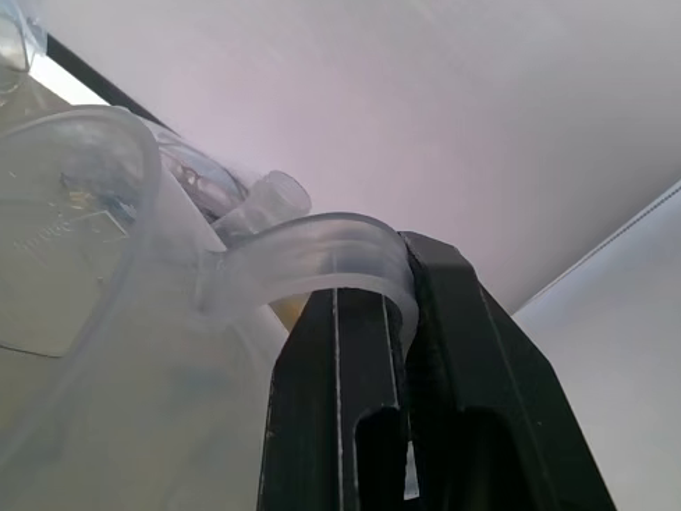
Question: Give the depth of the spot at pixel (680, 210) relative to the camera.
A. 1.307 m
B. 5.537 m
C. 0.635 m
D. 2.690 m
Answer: C. 0.635 m

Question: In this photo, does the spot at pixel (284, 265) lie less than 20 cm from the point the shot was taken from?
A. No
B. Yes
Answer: B. Yes

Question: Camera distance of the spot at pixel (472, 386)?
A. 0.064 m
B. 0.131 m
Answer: A. 0.064 m

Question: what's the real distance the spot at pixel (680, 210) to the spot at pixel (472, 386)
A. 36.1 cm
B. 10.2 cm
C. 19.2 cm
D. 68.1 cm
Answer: D. 68.1 cm

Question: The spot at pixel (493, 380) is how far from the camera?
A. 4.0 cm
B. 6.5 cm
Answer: B. 6.5 cm

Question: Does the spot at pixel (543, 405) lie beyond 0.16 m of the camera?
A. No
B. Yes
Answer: A. No

